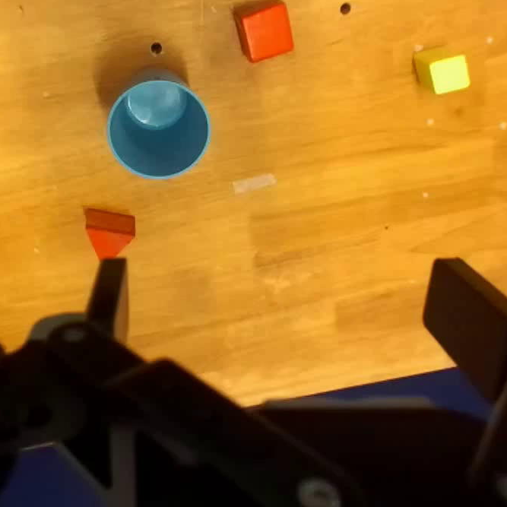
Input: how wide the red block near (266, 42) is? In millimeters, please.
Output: ~42 millimeters
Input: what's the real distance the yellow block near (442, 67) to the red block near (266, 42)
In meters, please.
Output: ~0.160 meters
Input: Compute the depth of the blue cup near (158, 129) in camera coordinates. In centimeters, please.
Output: ~52.2 centimeters
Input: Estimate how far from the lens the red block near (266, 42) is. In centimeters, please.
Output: ~46.5 centimeters
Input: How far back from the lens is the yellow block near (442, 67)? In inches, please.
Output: ~19.3 inches
